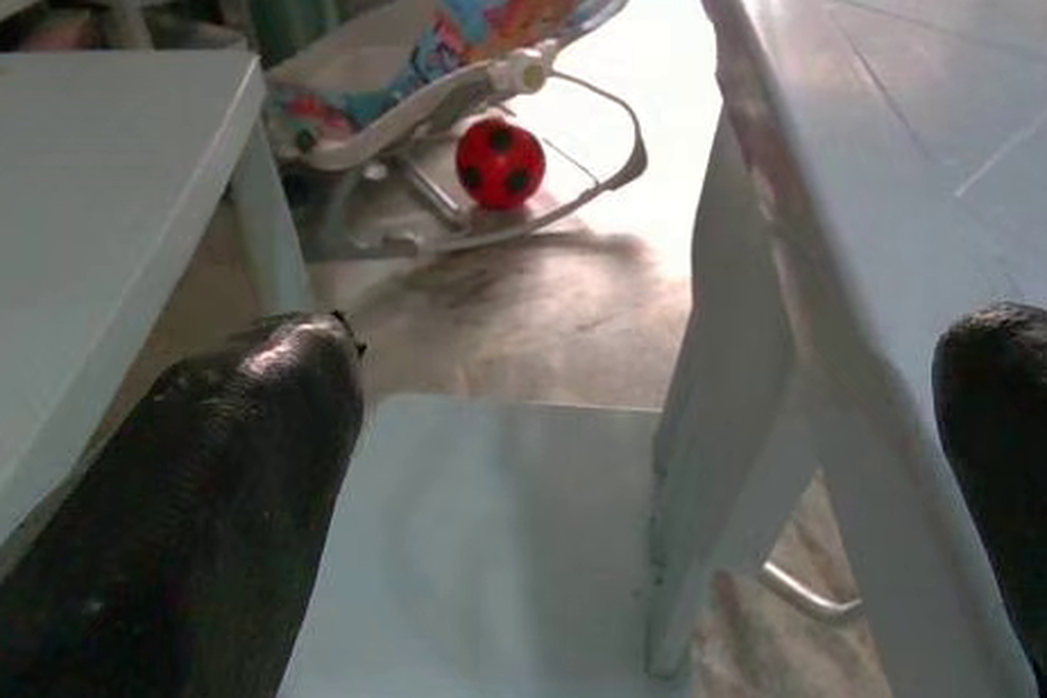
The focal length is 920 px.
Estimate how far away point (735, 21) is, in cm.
33.8
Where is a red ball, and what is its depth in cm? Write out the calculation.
Pixel: (501, 164)
Opposite edges: (460, 136), (535, 192)
Size in pixels = sqrt((535 - 460)^2 + (192 - 136)^2) = 94 px
Physical size ≈ 14.8 cm
Depth = focal length * physical size / size in pixels = 920 * 14.8 / 94 = 144.9 cm
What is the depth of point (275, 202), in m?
1.066
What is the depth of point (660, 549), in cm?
66.5
